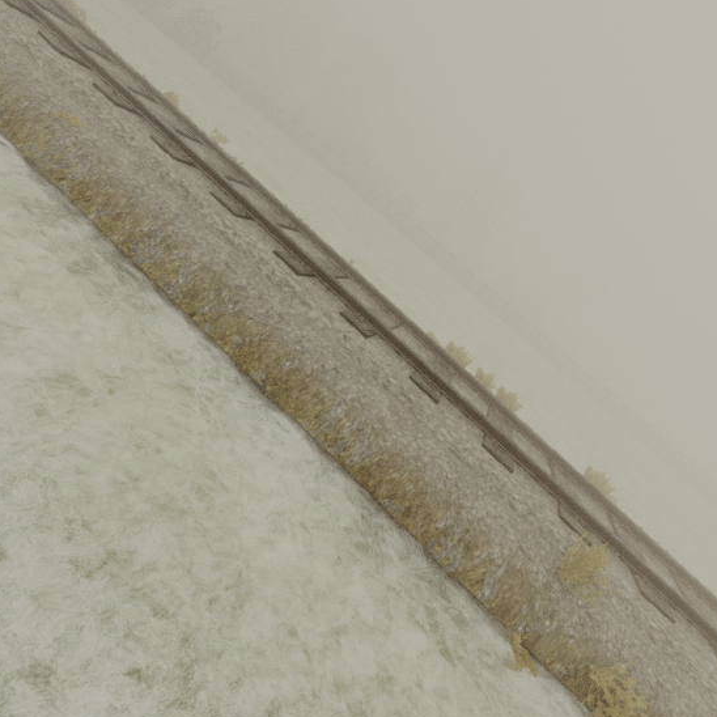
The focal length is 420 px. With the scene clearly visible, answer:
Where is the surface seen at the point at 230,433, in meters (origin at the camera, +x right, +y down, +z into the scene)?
(-1.38, 0.82, 4.59)

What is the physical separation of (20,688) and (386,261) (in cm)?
2104

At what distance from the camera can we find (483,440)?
6025 millimetres

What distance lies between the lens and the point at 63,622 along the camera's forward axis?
2637 mm

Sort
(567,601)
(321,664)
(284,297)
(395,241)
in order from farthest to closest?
(395,241), (284,297), (567,601), (321,664)

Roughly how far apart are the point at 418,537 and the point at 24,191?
623 cm

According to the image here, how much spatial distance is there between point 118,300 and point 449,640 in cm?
520

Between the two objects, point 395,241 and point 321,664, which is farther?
point 395,241

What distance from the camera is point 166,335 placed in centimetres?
493

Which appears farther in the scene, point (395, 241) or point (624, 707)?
point (395, 241)

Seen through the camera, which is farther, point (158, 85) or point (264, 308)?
point (158, 85)

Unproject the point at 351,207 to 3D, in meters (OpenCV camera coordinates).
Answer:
(-0.43, -10.26, 28.78)

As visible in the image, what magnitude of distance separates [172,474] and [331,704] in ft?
7.71

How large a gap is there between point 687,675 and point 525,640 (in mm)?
2433

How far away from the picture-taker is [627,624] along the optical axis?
4842 millimetres

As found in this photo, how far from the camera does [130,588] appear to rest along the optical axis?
301cm

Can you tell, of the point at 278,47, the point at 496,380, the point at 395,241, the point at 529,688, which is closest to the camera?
the point at 529,688

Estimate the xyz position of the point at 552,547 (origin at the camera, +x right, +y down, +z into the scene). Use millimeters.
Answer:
(2473, 2402, 5173)

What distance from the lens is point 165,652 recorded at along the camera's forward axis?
9.31ft

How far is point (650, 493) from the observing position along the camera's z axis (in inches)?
763
